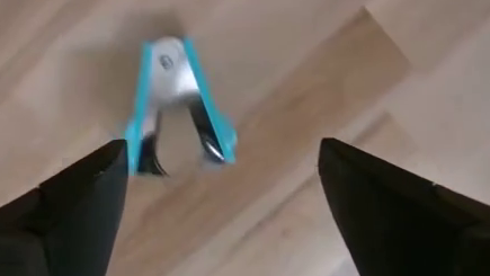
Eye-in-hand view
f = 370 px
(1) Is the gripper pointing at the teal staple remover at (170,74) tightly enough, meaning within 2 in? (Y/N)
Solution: Y.
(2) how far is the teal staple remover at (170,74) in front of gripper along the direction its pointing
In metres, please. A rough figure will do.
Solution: About 0.04 m.
